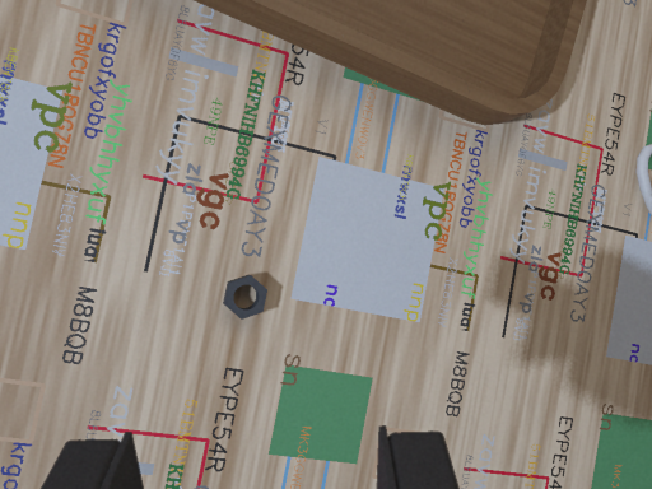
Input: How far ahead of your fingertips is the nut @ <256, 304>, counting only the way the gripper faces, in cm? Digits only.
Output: 16.8
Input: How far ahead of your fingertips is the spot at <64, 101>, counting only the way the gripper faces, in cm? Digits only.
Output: 20.0
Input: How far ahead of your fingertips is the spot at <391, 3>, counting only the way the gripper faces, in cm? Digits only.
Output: 26.0
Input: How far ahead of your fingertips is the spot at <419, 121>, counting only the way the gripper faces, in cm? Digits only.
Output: 24.0
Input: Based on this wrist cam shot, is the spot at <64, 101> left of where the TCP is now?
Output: Yes.
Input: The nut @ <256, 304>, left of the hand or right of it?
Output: left
